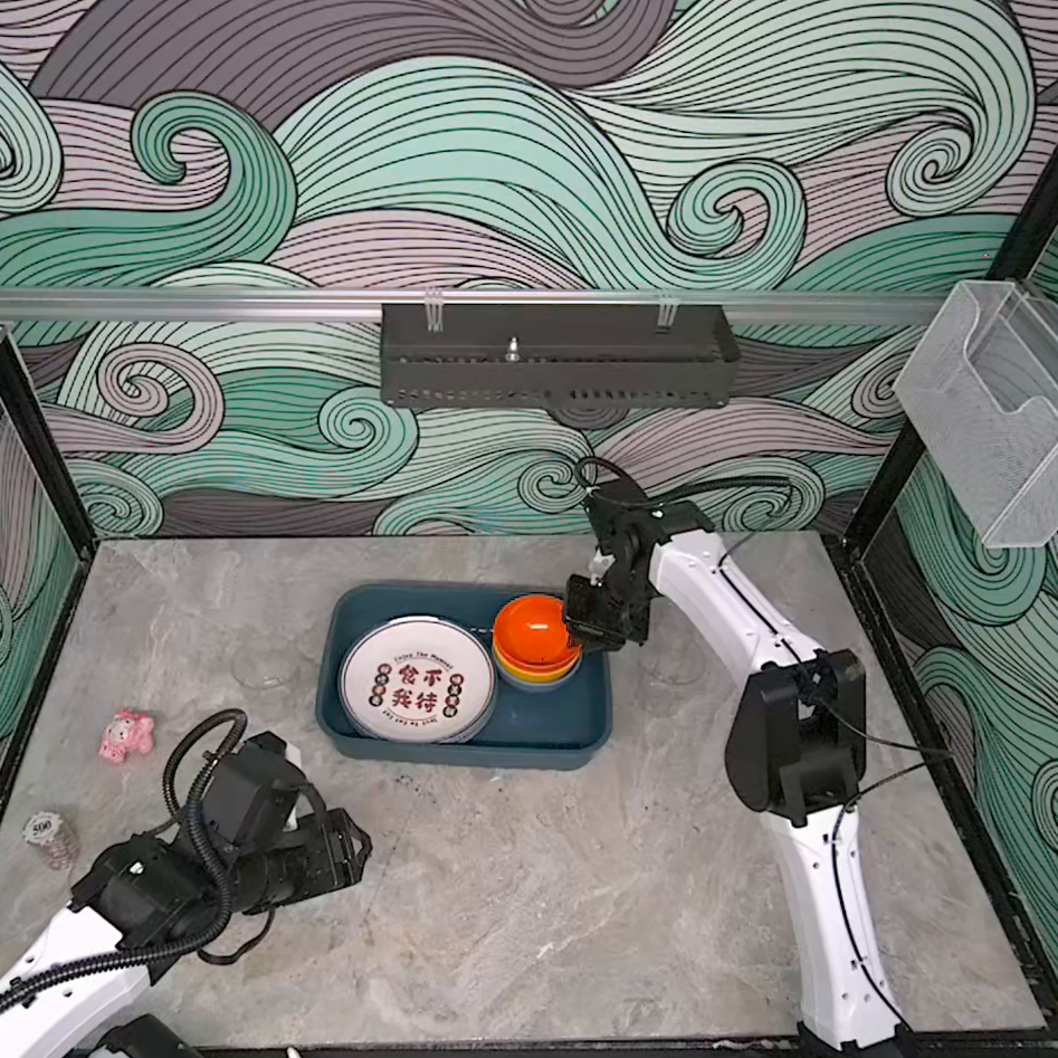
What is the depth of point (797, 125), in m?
0.852
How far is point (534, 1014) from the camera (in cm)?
81.4
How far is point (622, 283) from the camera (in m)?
0.983
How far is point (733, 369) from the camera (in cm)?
90.8
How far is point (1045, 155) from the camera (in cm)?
86.7
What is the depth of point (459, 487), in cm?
122.6
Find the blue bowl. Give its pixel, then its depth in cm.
(514, 682), 103.0 cm
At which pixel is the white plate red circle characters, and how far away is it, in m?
(421, 679), 1.044 m
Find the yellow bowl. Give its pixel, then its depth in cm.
(525, 679), 103.0 cm
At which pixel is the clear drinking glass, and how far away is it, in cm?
(268, 670), 105.3 cm
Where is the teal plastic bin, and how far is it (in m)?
(408, 670), 1.057 m
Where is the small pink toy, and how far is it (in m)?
(130, 731), 0.985 m
